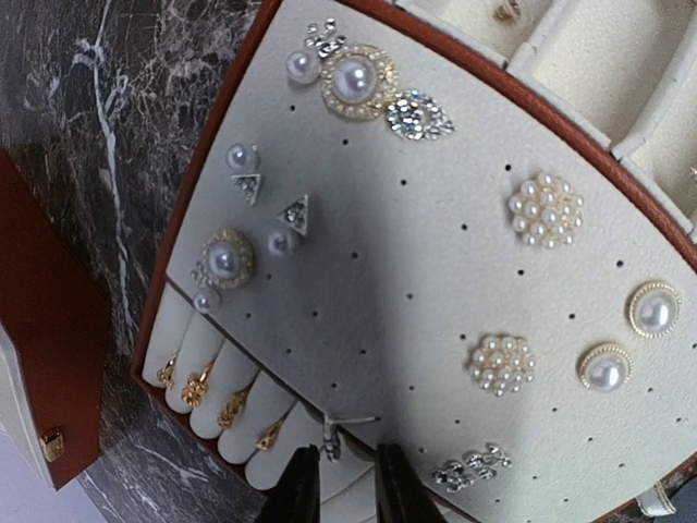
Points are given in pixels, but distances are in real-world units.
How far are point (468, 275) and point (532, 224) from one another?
0.017 m

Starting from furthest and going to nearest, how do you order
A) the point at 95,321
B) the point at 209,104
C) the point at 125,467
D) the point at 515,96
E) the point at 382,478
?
the point at 125,467
the point at 95,321
the point at 209,104
the point at 382,478
the point at 515,96

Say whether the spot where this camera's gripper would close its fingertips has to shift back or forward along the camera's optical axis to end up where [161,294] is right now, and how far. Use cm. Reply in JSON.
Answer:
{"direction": "forward", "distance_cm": 2.1}

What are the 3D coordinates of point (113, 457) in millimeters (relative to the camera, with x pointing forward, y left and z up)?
(249, 192, -165)

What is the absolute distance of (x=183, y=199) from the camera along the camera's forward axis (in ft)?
0.311

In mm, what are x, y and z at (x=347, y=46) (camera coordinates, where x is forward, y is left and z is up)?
(64, -2, 42)

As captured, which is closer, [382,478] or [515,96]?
[515,96]

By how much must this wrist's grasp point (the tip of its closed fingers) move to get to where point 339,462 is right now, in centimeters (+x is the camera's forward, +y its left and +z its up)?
(1.0, 0.3, -0.6)

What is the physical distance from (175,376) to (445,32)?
13.3 cm

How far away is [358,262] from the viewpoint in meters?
0.079

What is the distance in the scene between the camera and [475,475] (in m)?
0.083

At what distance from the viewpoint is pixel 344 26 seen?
0.210ft

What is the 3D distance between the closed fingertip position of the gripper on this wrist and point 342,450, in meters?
0.007

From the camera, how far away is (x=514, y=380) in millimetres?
69

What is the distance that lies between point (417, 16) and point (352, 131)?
2.7cm

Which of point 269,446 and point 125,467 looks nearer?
point 269,446

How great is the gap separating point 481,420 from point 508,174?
0.055m

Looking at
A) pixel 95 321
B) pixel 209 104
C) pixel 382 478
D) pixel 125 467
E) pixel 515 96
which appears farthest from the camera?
pixel 125 467

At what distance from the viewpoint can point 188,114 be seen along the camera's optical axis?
4.45 inches

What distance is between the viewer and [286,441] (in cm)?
11.0

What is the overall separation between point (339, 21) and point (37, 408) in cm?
22.5

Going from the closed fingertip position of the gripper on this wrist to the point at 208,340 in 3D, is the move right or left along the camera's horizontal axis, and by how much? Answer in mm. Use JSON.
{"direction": "left", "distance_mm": 44}

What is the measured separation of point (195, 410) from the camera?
0.127 meters

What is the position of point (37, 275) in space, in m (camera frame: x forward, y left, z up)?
(0.146, 0.152, -0.006)

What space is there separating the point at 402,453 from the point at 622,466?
59mm

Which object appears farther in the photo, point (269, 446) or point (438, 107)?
point (269, 446)

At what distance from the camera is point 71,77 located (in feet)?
0.444
